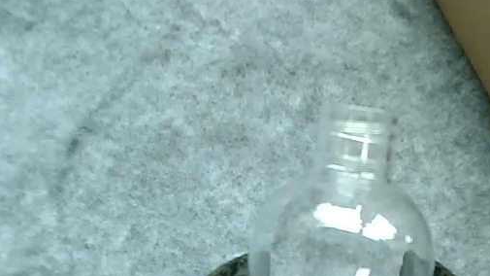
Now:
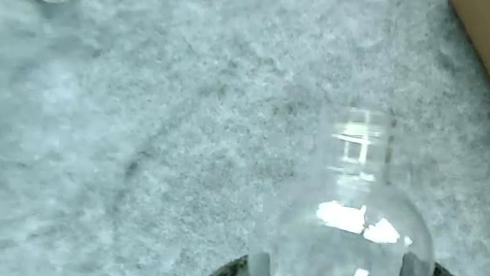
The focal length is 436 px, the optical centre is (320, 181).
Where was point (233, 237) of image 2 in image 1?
[185, 209]
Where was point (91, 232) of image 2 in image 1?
[33, 214]
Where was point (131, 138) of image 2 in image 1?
[70, 113]
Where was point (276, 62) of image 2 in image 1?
[221, 23]
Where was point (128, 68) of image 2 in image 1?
[63, 39]
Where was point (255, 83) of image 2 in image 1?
[200, 45]
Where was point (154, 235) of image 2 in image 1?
[101, 213]
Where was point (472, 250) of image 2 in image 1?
[434, 201]
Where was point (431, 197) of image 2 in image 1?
[391, 152]
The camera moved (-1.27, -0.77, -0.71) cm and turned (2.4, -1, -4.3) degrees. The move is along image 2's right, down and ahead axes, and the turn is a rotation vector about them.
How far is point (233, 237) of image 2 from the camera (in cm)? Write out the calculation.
Match in image 1: (185, 209)
Lens distortion: small
With the camera's turn undone = (185, 209) rotated by (-2.4, 1, 4.3) degrees = (190, 217)
Disparity in x = 190 - 233 = -43 px
Pixels from centre = 190 - 320 = -130 px
Depth = (focal length * move right - pixels from centre * move ahead) / disparity = (436 * (-1.27) - (-130) * (-0.71)) / (-43) = (-553.72 - 92.3) / (-43) = -646.02 / (-43) = 15.0 cm
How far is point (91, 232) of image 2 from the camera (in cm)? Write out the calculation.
Match in image 1: (33, 214)
Lens distortion: small
With the camera's turn undone = (33, 214) rotated by (-2.4, 1, 4.3) degrees = (41, 211)
Disparity in x = 41 - 91 = -50 px
Pixels from centre = 41 - 320 = -279 px
Depth = (focal length * move right - pixels from centre * move ahead) / disparity = (436 * (-1.27) - (-279) * (-0.71)) / (-50) = (-553.72 - 198.09) / (-50) = -751.81 / (-50) = 15.0 cm
